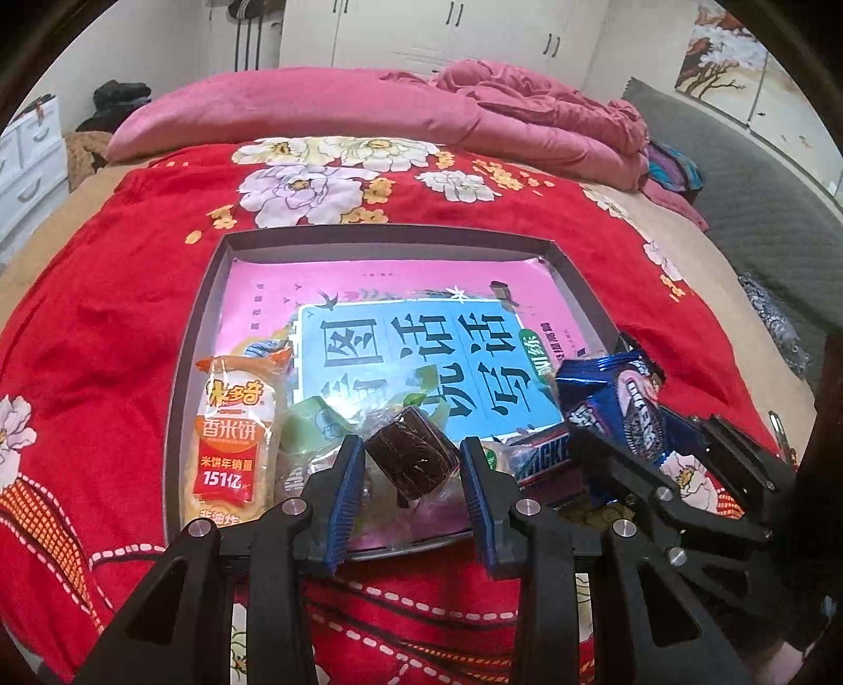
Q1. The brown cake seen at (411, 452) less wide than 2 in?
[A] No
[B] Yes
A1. [B]

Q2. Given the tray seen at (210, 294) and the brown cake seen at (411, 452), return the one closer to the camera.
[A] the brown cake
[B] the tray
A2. [A]

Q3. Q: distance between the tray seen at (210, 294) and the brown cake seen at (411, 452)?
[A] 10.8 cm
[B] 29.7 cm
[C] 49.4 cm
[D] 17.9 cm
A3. [D]

